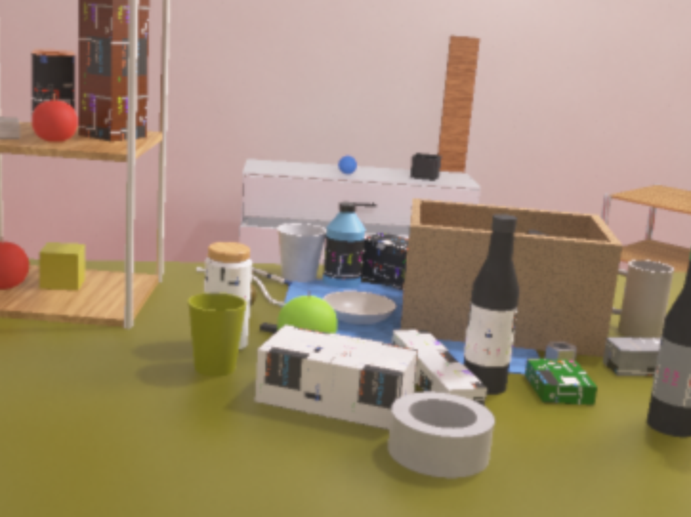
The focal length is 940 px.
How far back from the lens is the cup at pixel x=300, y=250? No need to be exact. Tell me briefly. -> Estimated at 5 feet.
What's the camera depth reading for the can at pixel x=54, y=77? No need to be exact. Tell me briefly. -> About 5 feet from the camera.
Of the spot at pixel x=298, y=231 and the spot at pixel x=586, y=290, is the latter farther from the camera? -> No.
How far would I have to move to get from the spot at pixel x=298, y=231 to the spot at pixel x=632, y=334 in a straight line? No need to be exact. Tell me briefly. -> Looks like 2 feet.
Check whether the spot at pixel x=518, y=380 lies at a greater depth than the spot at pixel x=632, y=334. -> No.
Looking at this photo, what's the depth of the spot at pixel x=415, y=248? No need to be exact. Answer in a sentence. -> I'd say 5 feet.
